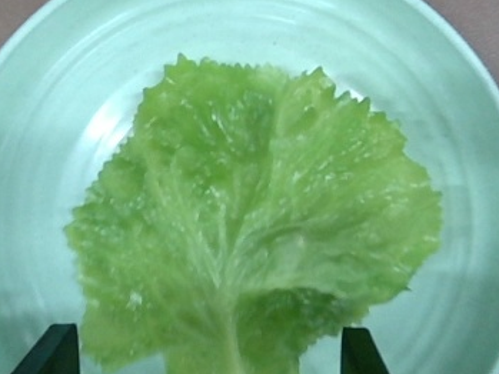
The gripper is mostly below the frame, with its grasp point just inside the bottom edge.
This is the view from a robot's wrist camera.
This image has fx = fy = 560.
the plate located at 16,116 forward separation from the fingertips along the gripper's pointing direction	3 centimeters.
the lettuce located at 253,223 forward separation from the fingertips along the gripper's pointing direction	1 centimeter.
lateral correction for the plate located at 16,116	Left 7 centimeters.
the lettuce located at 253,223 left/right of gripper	Right.
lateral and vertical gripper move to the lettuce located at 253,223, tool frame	Go 1 centimeter to the right and 4 centimeters up.
